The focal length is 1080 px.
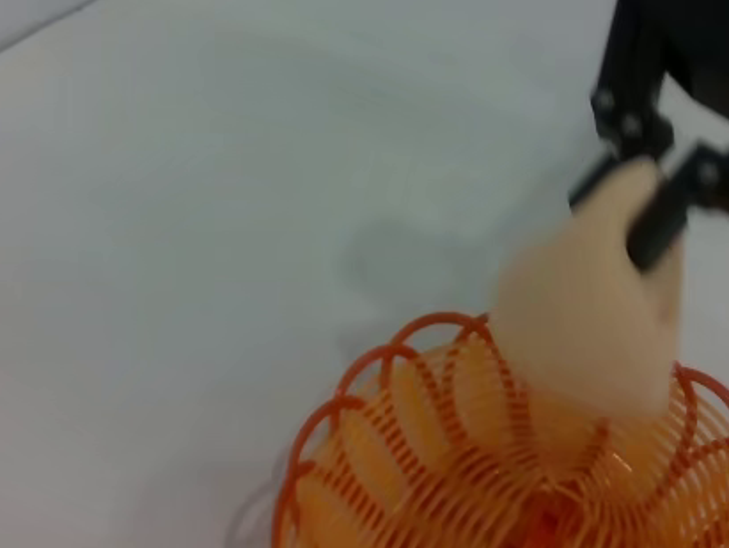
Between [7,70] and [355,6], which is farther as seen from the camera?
[355,6]

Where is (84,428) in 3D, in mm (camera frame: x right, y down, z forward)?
(-92, 51, 355)

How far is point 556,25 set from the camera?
676mm

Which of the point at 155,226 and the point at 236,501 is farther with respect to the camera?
the point at 155,226

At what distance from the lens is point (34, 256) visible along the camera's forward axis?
16.30 inches

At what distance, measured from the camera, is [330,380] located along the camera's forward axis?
394mm

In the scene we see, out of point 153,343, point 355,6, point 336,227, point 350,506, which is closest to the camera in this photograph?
point 350,506

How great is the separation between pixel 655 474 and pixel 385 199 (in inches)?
7.30

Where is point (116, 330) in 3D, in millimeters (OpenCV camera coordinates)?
(-91, 21, 392)

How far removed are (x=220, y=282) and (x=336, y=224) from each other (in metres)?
0.068

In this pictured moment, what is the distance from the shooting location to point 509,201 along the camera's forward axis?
1.672 ft

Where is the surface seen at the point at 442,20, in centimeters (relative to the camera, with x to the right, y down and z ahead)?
(4.7, -15.4, 65.1)

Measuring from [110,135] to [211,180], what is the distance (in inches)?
2.11

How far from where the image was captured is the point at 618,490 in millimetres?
358

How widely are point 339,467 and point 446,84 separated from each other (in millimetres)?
318

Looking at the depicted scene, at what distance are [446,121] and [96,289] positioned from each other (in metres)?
0.224

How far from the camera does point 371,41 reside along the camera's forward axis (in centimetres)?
61.0

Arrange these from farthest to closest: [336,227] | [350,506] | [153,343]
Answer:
[336,227] → [153,343] → [350,506]

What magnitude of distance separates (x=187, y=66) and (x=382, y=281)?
180 millimetres

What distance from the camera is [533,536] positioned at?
33.7 centimetres

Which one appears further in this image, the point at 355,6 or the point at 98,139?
the point at 355,6

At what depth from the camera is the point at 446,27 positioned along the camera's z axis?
644 mm

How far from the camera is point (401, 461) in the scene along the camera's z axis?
0.343m
